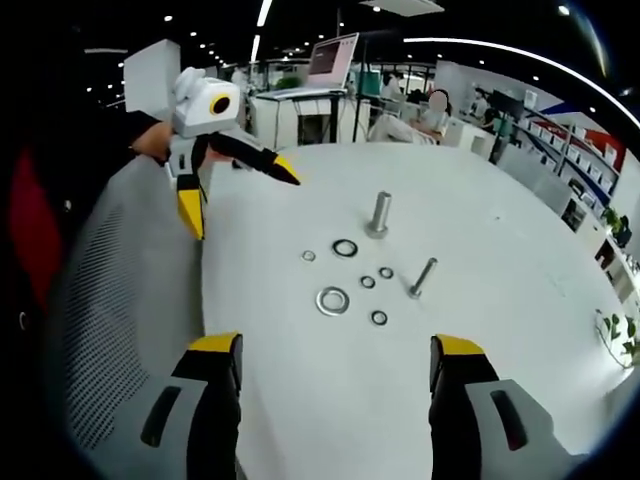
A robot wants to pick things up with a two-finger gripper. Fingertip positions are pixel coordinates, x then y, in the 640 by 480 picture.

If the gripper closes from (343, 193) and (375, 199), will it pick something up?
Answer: No

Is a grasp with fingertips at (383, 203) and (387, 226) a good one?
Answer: Yes

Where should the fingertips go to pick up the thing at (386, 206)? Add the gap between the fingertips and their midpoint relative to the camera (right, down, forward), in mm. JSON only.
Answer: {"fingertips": [[363, 209], [398, 218]], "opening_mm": 50, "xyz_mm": [72, -42, 281]}

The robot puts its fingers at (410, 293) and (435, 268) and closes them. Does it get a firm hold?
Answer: Yes

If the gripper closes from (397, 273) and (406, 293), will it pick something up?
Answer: No

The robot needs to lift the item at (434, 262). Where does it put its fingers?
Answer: [[413, 263], [433, 297]]

